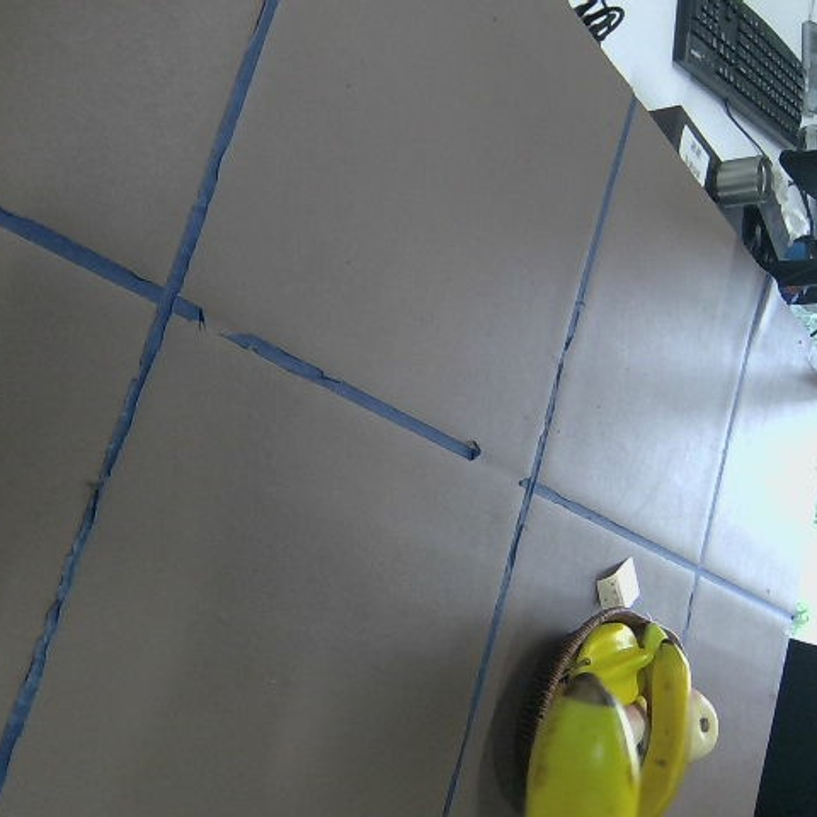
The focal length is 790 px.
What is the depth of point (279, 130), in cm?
48.2
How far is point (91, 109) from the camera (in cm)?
40.1
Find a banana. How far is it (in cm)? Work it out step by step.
Position in the image: (586, 766)
Opposite edges: (533, 745), (634, 745)
Size in pixels = 634 - 533 = 101 px
Real size ≈ 8.3 cm
Depth = focal length · real size / size in pixels = 790 · 8.3 / 101 = 64.9 cm
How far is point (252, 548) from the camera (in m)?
0.491
